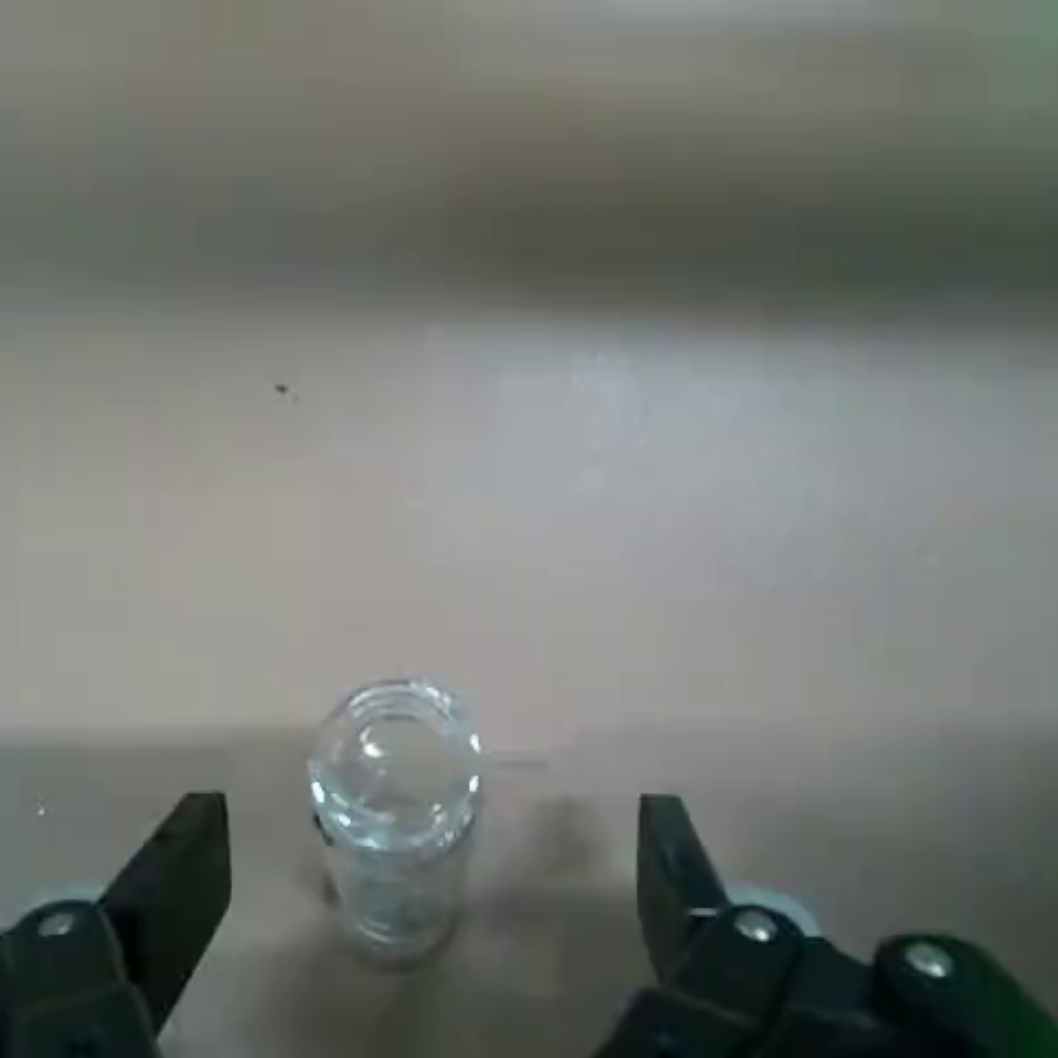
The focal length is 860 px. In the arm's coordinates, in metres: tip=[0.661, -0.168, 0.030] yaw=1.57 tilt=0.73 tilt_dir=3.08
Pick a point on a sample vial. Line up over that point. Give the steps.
Sample vial: pixel (402, 827)
Spot straight below the gripper: (436, 818)
Error right in the picture ≈ -0.005 m
Error up in the picture ≈ -0.009 m
Picture right, in the arm's axes = (cos(yaw), sin(yaw)) = (cos(1.57), sin(1.57)) = (0.001, 1.000)
Picture up, in the arm's axes = (-sin(yaw), cos(yaw)) = (-1.000, 0.001)
Move = error right × picture right + error up × picture up = -0.005 × (0.001, 1.000) + (-0.009) × (-1.000, 0.001) = (0.009, -0.005) m
Target = tip + move = (0.661, -0.168) + (0.009, -0.005) = (0.670, -0.173) m
Distance to move = √(0.009² + (-0.005)²) = 0.010 m
Already lined up (within 0.02 m)? 0.010 < 0.02, so yes
